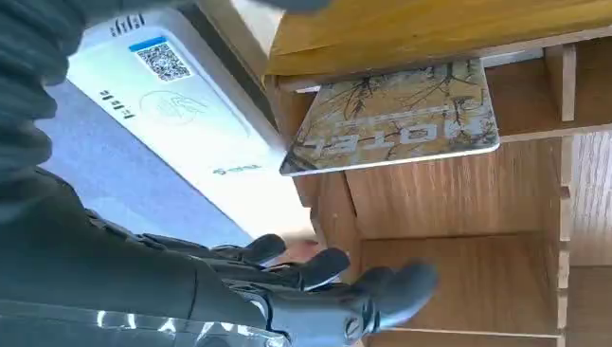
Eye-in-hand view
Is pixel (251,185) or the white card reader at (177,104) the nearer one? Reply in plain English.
Between pixel (251,185) and the white card reader at (177,104), the one more in the foreground is the white card reader at (177,104).
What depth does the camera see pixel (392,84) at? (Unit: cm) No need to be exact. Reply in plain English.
Along the camera's viewing axis, pixel (392,84) is 13 centimetres out.
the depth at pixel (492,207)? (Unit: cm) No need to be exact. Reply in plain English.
The distance between the lens and pixel (492,207) is 20 centimetres.
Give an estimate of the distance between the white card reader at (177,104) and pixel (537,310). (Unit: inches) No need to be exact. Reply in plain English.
The distance of the white card reader at (177,104) from pixel (537,310) is about 8 inches.
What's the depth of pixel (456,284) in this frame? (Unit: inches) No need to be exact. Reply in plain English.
The camera sees pixel (456,284) at a depth of 8 inches.
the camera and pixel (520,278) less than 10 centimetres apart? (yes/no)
No
